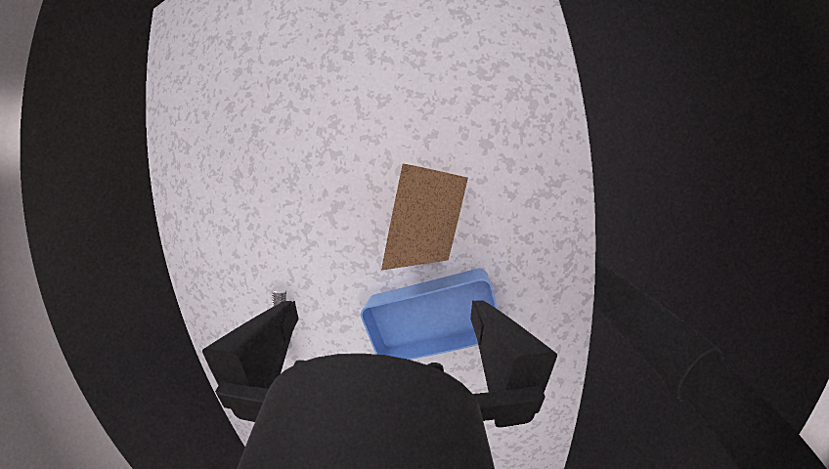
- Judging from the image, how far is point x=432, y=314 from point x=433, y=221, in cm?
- 10 cm
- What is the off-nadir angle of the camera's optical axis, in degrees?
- 13°
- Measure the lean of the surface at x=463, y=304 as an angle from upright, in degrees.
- 90°
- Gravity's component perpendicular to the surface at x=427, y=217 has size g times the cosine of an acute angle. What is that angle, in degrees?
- 53°
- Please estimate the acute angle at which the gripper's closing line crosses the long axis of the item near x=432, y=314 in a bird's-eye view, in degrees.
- 17°
